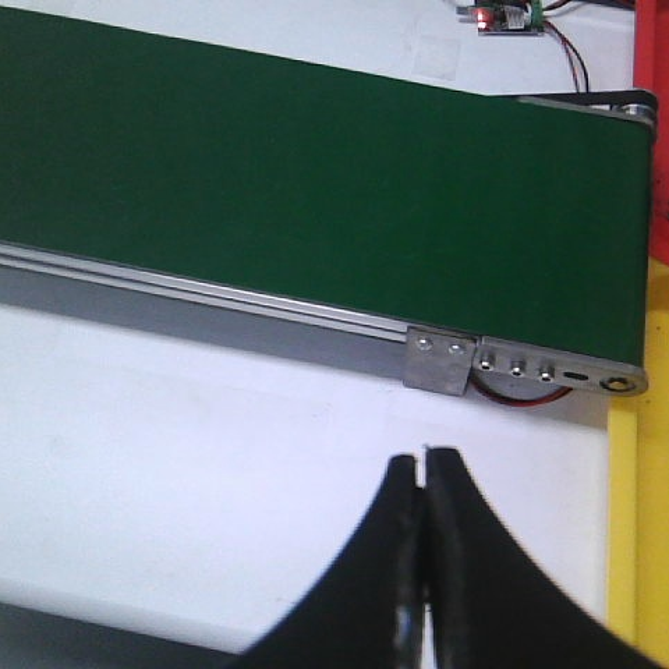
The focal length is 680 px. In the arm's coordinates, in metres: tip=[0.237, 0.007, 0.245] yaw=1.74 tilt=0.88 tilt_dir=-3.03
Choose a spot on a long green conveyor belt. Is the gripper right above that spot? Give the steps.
Long green conveyor belt: pixel (328, 195)
Where the gripper would land: (401, 637)
Error right in the image ≈ -0.039 m
Error up in the image ≈ 0.196 m
Image right, in the arm's axes = (cos(yaw), sin(yaw)) = (cos(1.74), sin(1.74)) = (-0.168, 0.986)
Image up, in the arm's axes = (-sin(yaw), cos(yaw)) = (-0.986, -0.168)
Move = error right * image right + error up * image up = -0.039 * (-0.168, 0.986) + 0.196 * (-0.986, -0.168) = (-0.187, -0.071) m
Goal = tip + move = (0.237, 0.007) + (-0.187, -0.071) = (0.050, -0.064) m
Length of the move = sqrt((-0.187)^2 + (-0.071)^2) = 0.200 m
Lined up (within 0.02 m)? 0.200 >= 0.02, so no
